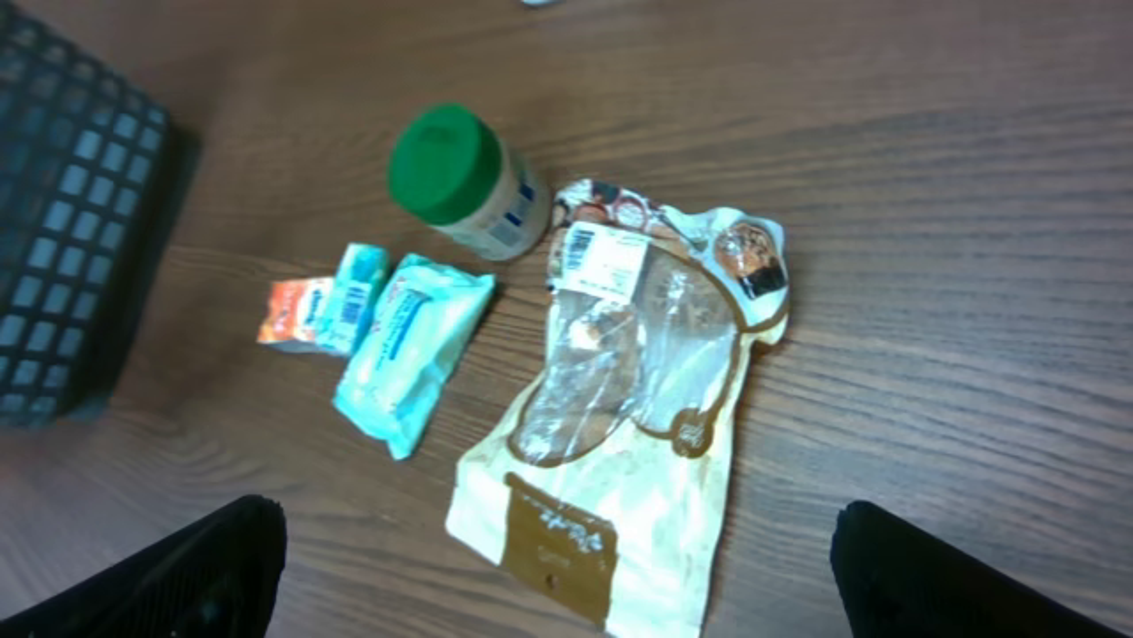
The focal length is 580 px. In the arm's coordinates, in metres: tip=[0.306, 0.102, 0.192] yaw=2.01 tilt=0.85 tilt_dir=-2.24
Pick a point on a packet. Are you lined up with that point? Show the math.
Packet: pixel (592, 493)
Spot straight below the gripper: (757, 511)
Error right in the image ≈ -0.072 m
Error up in the image ≈ 0.007 m
Image right, in the arm's axes = (cos(yaw), sin(yaw)) = (cos(2.01), sin(2.01)) = (-0.425, 0.905)
Image up, in the arm's axes = (-sin(yaw), cos(yaw)) = (-0.905, -0.425)
Move = error right · image right + error up · image up = -0.072 · (-0.425, 0.905) + 0.007 · (-0.905, -0.425) = (0.024, -0.068) m
New position = tip + move = (0.306, 0.102) + (0.024, -0.068) = (0.330, 0.034) m
Distance to move = √(0.024² + (-0.068)²) = 0.072 m
Lined up (within 0.02 m)? 0.072 ≥ 0.02, so no
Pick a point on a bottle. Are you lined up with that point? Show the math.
Bottle: pixel (466, 185)
Spot straight below the gripper: (757, 511)
Error right in the image ≈ -0.122 m
Error up in the image ≈ 0.162 m
Image right, in the arm's axes = (cos(yaw), sin(yaw)) = (cos(2.01), sin(2.01)) = (-0.425, 0.905)
Image up, in the arm's axes = (-sin(yaw), cos(yaw)) = (-0.905, -0.425)
Move = error right · image right + error up · image up = -0.122 · (-0.425, 0.905) + 0.162 · (-0.905, -0.425) = (-0.095, -0.179) m
New position = tip + move = (0.306, 0.102) + (-0.095, -0.179) = (0.211, -0.077) m
Distance to move = √((-0.095)² + (-0.179)²) = 0.203 m
Lined up (within 0.02 m)? 0.203 ≥ 0.02, so no
